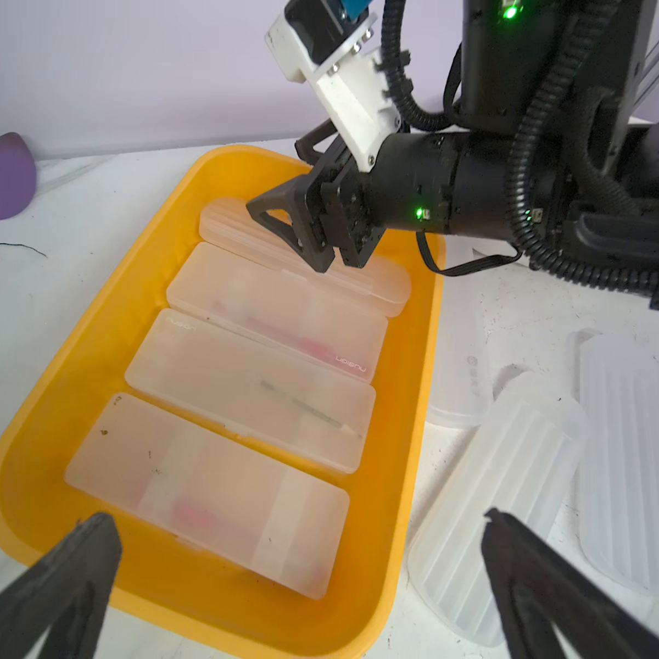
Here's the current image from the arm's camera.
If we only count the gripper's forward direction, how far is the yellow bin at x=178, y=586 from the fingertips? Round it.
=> 7 cm along the approach axis.
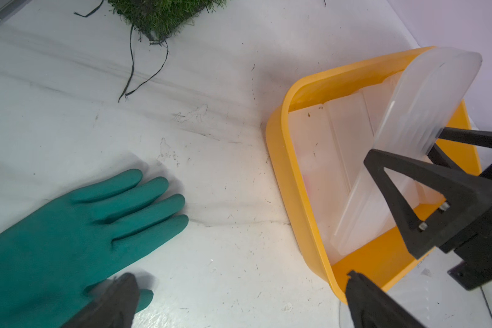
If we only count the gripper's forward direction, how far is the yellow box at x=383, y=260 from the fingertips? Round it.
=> 13 cm along the approach axis.
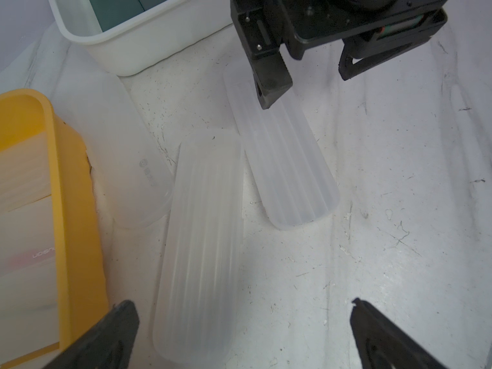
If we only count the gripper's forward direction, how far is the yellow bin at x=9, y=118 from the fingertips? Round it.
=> 20 cm along the approach axis.
